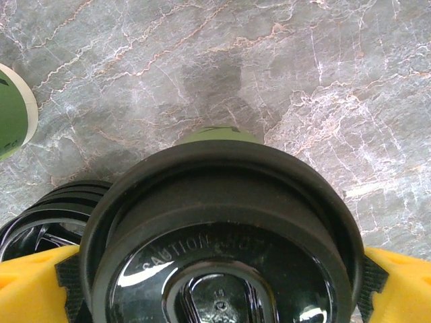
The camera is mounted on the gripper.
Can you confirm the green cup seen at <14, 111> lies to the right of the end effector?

no

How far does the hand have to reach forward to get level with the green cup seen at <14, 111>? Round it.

0.08 m along the approach axis.

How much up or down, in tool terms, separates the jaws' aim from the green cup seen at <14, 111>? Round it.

Offset is 0.03 m up.

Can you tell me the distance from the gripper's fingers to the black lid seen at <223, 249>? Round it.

About 0.03 m from the black lid seen at <223, 249>.

